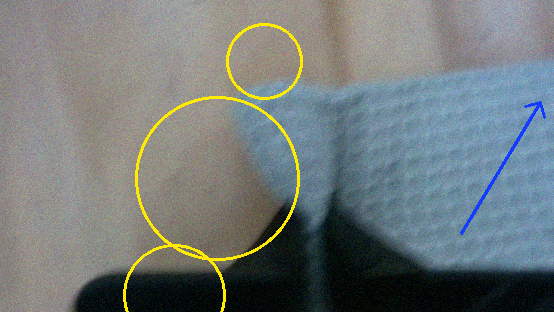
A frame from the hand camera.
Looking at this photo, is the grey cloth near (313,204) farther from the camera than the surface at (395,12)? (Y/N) N
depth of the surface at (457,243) 108 millimetres
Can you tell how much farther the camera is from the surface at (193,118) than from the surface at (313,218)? 24 millimetres
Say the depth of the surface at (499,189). 110 millimetres
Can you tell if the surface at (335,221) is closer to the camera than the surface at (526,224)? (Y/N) Y
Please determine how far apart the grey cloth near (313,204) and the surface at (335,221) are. 11 millimetres
